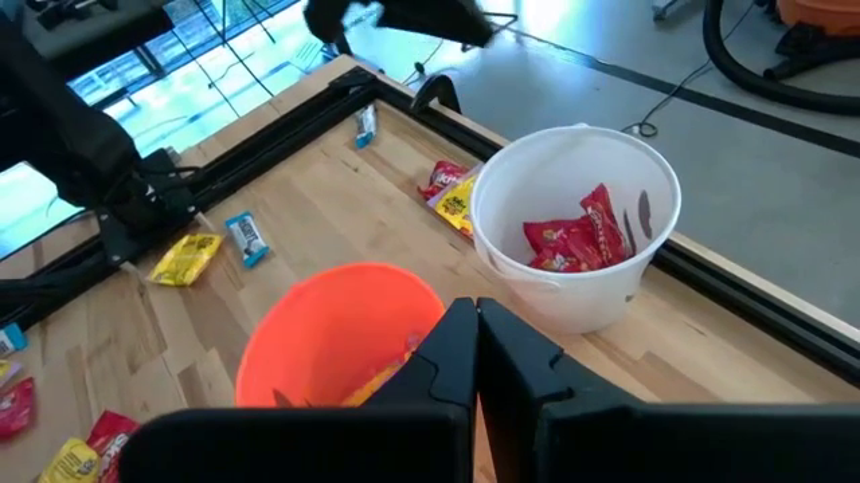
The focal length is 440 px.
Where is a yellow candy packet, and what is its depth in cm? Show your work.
Position in the image: (178, 270)
Edges: (165, 285), (206, 234)
Size in pixels = sqrt((206 - 165)^2 + (285 - 234)^2) = 65 px
Physical size: about 7.8 cm
Depth = focal length * physical size / size in pixels = 440 * 7.8 / 65 = 52.8 cm
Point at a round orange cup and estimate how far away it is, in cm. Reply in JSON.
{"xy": [359, 314], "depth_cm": 34.8}
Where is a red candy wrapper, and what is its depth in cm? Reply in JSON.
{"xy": [16, 400], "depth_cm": 45.9}
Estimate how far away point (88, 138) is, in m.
0.459
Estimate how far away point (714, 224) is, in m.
1.366
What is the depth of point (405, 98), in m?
0.632
